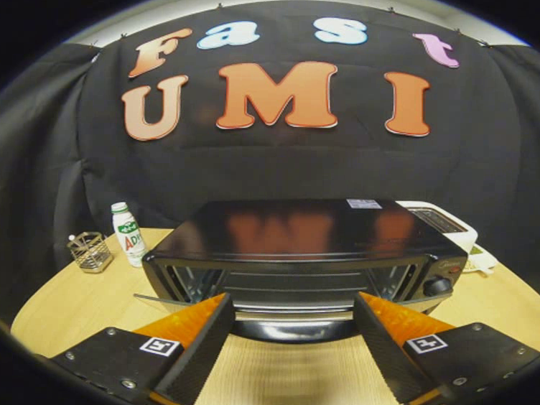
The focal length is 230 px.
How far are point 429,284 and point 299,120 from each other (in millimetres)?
671

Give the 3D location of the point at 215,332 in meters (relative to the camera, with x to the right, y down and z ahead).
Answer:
(-0.032, 0.081, 0.105)

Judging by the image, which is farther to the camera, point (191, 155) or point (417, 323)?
point (191, 155)

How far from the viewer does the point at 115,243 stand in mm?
625

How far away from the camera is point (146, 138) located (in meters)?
0.811

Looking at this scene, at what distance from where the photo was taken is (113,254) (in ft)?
1.803

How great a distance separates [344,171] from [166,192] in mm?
687

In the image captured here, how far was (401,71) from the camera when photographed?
0.579 m

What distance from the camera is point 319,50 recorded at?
2.004ft

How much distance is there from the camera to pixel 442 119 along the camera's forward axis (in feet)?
1.990

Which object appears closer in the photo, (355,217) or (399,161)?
(355,217)

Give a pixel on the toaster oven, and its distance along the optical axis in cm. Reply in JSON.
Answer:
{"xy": [302, 252], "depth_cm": 21.8}

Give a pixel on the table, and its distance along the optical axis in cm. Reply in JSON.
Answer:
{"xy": [288, 381], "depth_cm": 20.6}

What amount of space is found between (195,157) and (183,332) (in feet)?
2.616

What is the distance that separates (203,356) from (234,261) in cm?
12.9

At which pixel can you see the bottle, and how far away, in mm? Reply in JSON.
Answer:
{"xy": [127, 233], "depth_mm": 458}

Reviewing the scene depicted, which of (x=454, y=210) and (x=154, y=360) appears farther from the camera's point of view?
(x=454, y=210)

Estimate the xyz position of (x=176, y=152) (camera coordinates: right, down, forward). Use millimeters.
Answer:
(-361, -220, 815)

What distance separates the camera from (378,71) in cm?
60.2

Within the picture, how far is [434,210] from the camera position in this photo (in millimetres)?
426

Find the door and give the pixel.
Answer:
(291,324)
